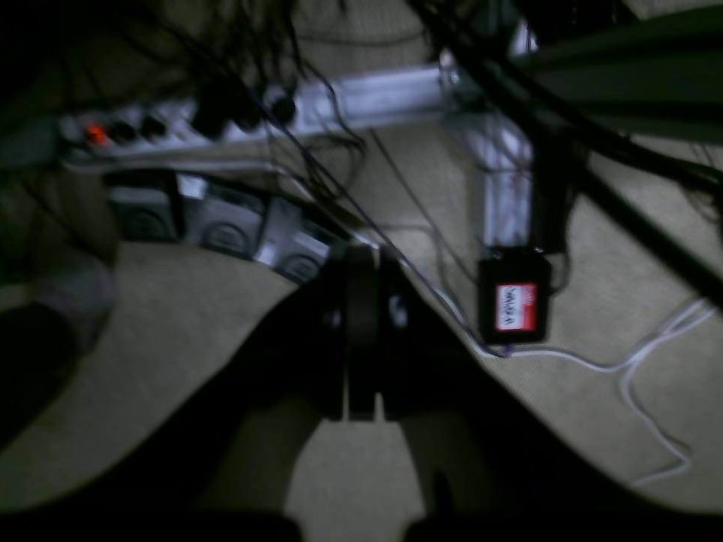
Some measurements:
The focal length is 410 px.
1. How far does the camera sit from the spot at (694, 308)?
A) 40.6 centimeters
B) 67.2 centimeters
B
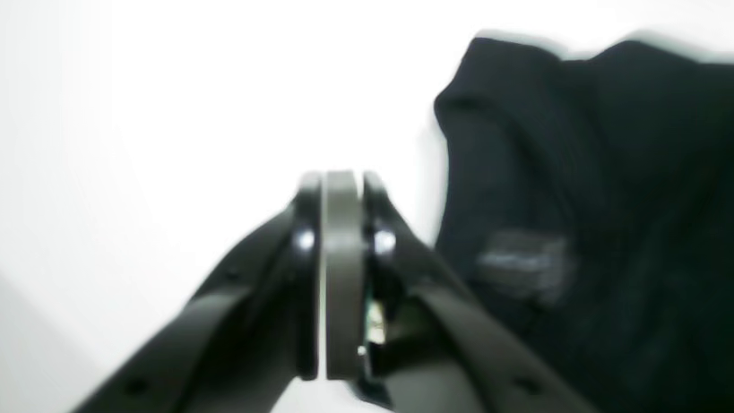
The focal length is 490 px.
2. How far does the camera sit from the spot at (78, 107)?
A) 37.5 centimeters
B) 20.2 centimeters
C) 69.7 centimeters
A
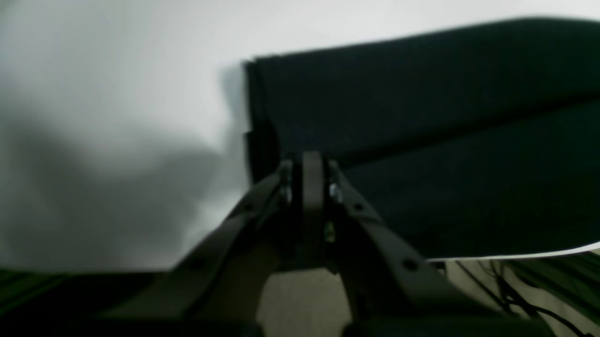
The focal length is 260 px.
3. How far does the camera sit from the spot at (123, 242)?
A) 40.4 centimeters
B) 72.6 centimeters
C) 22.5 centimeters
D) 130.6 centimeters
C
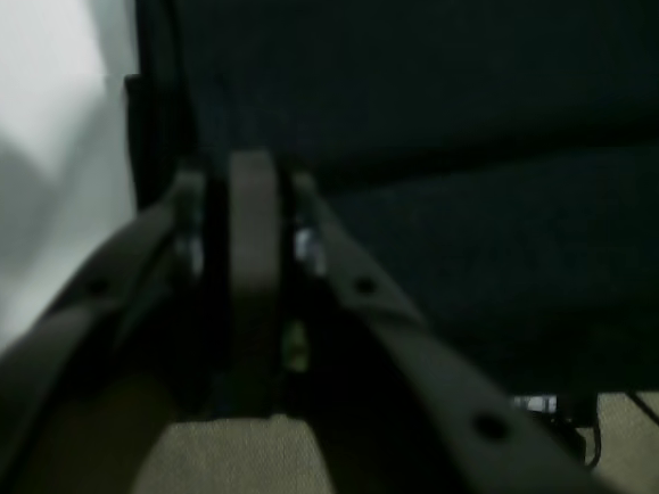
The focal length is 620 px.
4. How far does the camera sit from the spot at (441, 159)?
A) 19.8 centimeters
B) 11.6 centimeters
A
